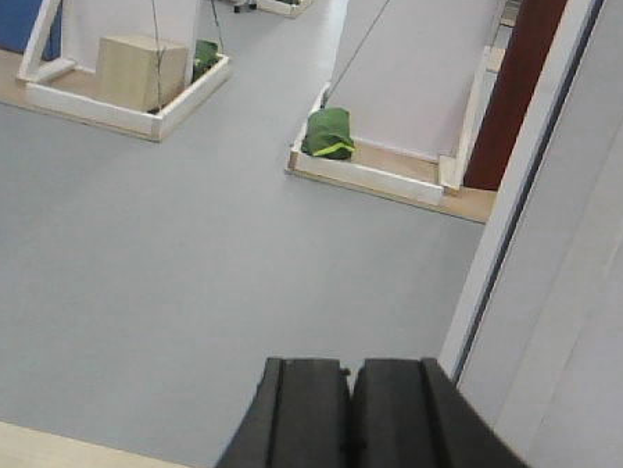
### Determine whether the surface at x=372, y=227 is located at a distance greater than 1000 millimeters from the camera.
yep

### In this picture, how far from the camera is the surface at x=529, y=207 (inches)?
~16.0 inches

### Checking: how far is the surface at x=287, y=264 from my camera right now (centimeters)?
~205.7 centimeters

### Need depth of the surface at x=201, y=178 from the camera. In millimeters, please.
~2466 millimeters

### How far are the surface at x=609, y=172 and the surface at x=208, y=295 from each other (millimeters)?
~1536 millimeters

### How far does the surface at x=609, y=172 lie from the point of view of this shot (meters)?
~0.390 meters

